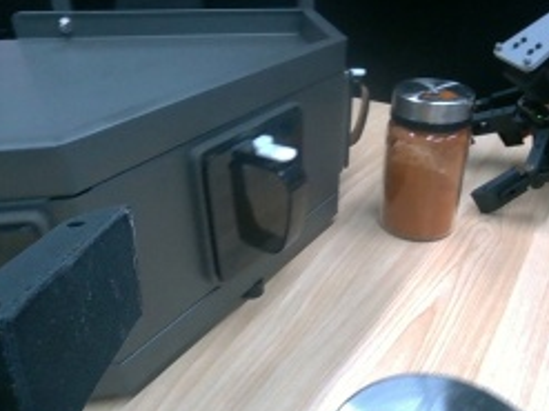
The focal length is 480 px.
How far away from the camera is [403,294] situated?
0.337 m

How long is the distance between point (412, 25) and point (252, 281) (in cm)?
49.1

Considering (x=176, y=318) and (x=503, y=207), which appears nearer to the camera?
(x=176, y=318)

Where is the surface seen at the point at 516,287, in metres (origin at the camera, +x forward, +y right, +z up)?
(0.336, 0.175, -0.060)

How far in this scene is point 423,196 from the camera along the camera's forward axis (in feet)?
1.198

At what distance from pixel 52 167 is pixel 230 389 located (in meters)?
0.155

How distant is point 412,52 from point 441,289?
44.5 centimetres

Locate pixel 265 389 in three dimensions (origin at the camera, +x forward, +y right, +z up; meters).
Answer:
(0.277, -0.005, -0.106)

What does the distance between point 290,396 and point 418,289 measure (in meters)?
0.126

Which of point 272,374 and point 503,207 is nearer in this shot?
point 272,374

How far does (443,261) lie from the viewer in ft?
1.201

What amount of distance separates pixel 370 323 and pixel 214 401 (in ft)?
0.363

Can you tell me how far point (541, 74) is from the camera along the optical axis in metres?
0.375

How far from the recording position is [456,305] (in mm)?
325

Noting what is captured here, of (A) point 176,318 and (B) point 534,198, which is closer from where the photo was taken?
(A) point 176,318

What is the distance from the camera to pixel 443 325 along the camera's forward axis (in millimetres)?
310

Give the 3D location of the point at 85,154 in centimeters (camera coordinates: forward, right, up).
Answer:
(21.7, -8.2, 2.2)

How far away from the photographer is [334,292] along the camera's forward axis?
1.129 feet

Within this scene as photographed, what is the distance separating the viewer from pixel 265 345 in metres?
0.306

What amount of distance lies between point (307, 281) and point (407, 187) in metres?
0.105

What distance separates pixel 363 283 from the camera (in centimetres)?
35.0
